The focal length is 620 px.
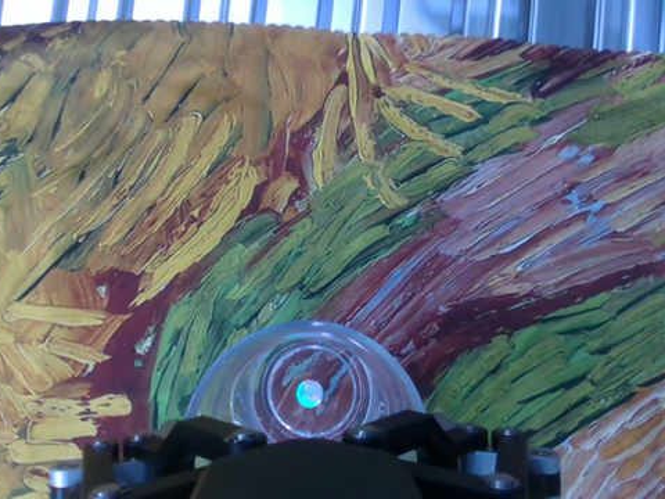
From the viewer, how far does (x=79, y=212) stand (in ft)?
1.17

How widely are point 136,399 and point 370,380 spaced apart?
0.13 metres

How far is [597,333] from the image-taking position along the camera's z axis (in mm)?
357

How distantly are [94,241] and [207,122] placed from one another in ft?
0.31

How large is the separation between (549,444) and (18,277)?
312 millimetres

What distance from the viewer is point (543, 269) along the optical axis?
360 mm

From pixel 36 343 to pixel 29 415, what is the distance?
4.0 cm

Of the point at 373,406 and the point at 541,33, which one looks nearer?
the point at 373,406

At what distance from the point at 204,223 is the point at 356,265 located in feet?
0.30

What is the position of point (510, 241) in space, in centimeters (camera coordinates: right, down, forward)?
(10.2, -0.4, 36.1)

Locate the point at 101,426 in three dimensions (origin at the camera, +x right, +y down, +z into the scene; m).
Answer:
(-0.128, 0.098, 0.347)

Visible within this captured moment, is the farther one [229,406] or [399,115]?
[399,115]

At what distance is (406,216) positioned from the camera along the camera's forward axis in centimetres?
36.1

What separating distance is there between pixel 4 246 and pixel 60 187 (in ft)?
0.15

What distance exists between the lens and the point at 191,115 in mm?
363

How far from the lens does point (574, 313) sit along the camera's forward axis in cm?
35.7

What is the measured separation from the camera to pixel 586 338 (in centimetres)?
35.6

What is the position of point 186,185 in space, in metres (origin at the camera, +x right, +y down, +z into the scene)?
(-0.085, -0.037, 0.360)

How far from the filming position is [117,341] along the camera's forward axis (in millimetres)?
351

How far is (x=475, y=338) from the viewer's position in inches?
13.99
